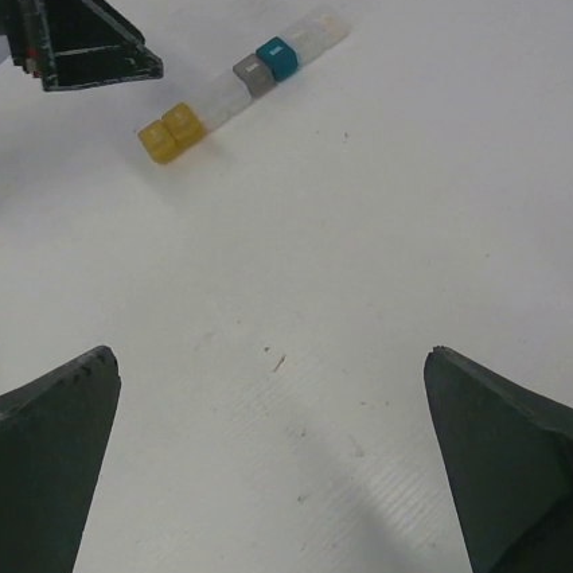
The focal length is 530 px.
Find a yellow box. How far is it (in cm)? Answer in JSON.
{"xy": [160, 144], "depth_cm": 50.8}
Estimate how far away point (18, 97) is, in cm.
65.9
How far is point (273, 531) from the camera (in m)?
0.35
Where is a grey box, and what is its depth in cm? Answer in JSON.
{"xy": [253, 70], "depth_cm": 51.2}
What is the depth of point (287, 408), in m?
0.38
